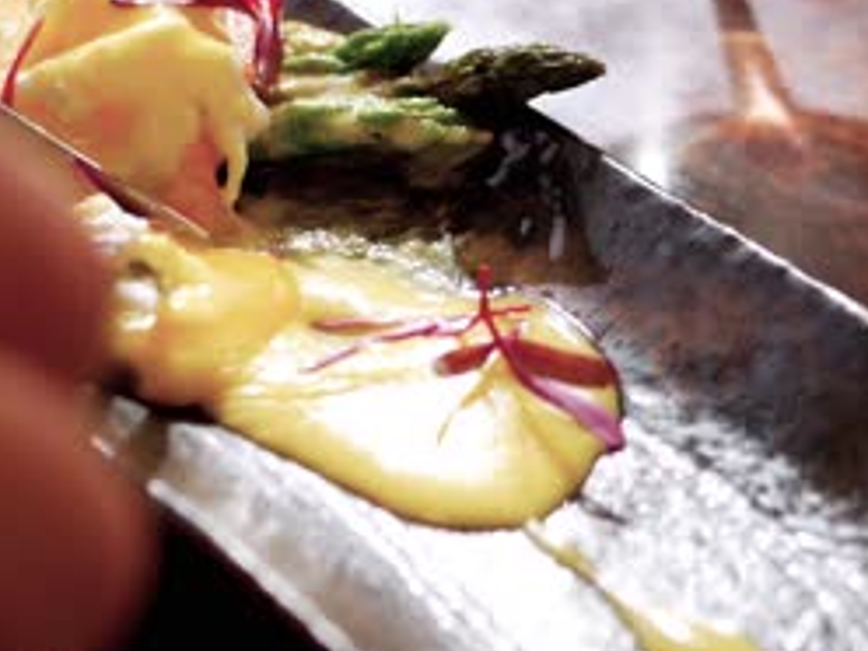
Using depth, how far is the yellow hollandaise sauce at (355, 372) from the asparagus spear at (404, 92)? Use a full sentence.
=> The asparagus spear at (404, 92) lies at a distance from the yellow hollandaise sauce at (355, 372) of about 0.068 m.
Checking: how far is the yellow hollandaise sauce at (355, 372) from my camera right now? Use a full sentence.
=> The depth of the yellow hollandaise sauce at (355, 372) is 0.390 m.
